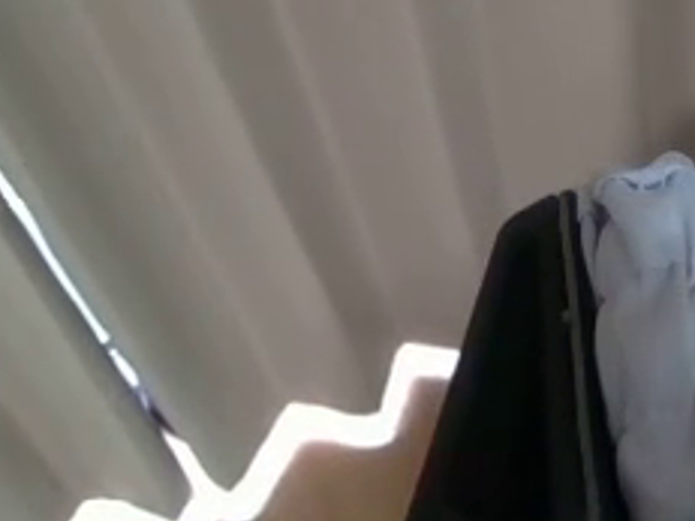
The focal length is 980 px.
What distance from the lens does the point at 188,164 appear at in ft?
3.071

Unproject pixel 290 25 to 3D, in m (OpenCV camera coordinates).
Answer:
(-0.048, -0.205, 0.881)

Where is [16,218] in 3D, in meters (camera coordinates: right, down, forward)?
(-0.280, -0.036, 0.906)

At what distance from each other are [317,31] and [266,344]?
38.8cm

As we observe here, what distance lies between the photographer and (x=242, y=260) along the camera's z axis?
1032 mm

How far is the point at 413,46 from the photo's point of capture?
0.923 m

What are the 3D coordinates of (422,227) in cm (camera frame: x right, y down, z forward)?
(8.2, -3.7, 108.1)

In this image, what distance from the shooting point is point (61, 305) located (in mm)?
976

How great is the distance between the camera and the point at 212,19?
2.752 ft

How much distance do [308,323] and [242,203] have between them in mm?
196

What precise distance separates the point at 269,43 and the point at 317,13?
4.9 cm

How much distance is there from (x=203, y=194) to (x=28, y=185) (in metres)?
0.154

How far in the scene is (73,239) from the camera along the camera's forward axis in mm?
936

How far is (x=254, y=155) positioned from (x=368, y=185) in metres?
0.135

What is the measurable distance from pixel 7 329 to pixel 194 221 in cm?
20.0

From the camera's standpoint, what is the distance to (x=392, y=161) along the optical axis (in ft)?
3.307

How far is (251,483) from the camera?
123.5 cm

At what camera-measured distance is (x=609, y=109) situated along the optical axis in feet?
3.497
